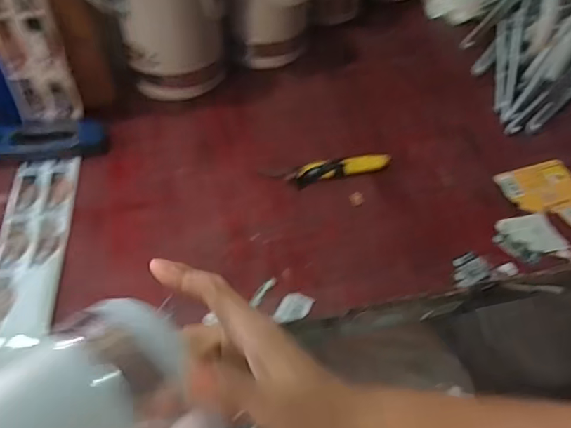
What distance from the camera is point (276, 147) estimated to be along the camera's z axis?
629mm

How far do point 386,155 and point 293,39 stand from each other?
265mm

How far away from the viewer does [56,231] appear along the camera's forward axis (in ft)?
1.80

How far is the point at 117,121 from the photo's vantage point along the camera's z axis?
68.3 cm

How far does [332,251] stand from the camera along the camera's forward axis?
0.53m

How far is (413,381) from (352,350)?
126 mm

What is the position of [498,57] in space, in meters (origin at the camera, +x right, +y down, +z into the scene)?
(0.324, -0.238, 0.716)

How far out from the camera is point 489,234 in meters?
0.55

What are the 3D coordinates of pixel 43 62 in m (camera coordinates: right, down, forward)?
(-0.284, -0.179, 0.593)

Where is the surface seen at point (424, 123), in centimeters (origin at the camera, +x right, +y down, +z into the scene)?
(19.3, -12.6, 66.0)

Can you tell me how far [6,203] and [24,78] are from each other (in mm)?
154

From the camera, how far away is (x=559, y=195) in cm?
58.3

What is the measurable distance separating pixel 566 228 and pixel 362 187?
0.802 feet

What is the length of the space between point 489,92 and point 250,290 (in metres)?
0.48

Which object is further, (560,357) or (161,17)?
(560,357)

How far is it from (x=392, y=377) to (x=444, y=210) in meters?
0.25

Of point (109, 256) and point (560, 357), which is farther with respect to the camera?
point (560, 357)

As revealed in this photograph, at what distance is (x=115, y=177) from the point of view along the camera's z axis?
1.955ft

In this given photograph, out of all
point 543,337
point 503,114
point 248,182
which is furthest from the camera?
point 543,337

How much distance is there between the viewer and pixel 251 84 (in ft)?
2.43

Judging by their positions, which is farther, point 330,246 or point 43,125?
point 43,125

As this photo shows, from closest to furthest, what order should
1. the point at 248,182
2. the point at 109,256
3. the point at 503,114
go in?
the point at 109,256 → the point at 248,182 → the point at 503,114

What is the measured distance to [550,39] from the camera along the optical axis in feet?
2.23
